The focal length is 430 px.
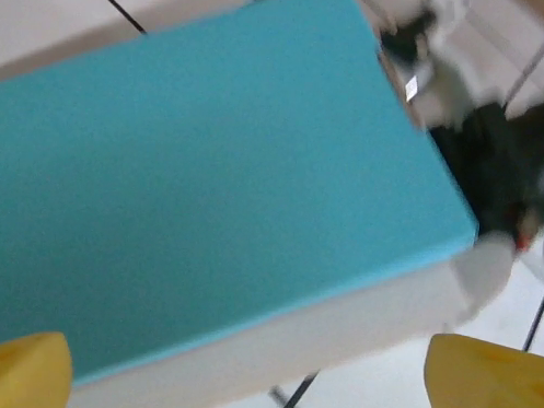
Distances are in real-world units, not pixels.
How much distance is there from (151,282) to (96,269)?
0.071 ft

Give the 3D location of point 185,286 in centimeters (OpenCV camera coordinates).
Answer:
(-3.1, 3.0, 15.5)

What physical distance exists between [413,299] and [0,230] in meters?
0.163

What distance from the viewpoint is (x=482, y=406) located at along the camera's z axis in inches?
3.05

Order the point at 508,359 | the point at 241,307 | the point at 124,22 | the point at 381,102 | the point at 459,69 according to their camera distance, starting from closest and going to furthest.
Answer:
the point at 508,359 < the point at 241,307 < the point at 381,102 < the point at 459,69 < the point at 124,22

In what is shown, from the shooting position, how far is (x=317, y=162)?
0.170 m

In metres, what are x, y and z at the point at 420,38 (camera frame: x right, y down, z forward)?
(0.074, -0.083, 0.220)

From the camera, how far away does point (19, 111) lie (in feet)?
0.600

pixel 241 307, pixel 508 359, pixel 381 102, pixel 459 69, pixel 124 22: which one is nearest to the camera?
pixel 508 359

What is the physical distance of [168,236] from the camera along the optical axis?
0.528 feet

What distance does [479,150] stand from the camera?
19.4 cm

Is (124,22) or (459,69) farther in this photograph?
(124,22)

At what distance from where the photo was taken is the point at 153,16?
11.13 inches

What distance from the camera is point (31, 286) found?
6.03 inches

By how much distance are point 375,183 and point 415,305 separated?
0.051m

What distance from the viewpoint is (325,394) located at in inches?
8.78

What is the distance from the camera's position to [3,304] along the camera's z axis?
0.491 feet

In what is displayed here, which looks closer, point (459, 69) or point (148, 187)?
point (148, 187)

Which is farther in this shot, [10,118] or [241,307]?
[10,118]

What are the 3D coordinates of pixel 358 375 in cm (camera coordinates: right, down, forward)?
(4.6, 9.1, 23.4)

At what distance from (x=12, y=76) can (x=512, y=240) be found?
26.0cm

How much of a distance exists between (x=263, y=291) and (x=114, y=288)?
54 mm

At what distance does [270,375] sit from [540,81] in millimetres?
417
